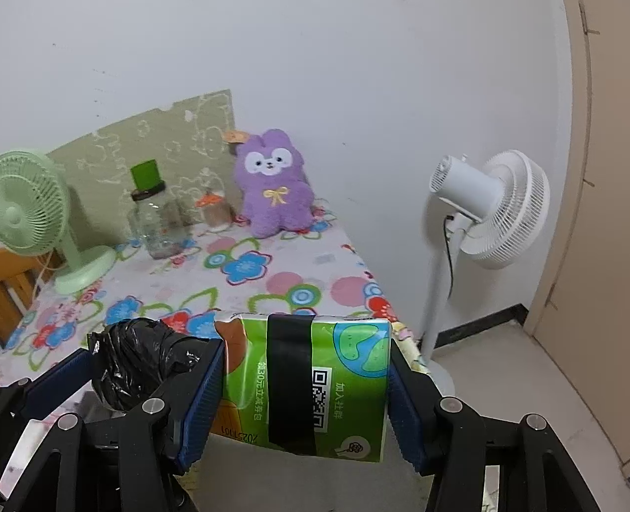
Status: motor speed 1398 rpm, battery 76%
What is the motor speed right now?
The motor speed is 1398 rpm.
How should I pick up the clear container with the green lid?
Gently, with a steady grip around its body.
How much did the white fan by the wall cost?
Can't tell from the photo.
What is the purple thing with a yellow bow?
A plush toy.
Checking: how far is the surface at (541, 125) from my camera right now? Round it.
Somewhere near 70 centimetres.
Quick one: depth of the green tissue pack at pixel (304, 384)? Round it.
I'd say 10 centimetres.
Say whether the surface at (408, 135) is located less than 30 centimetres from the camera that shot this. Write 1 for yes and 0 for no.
0
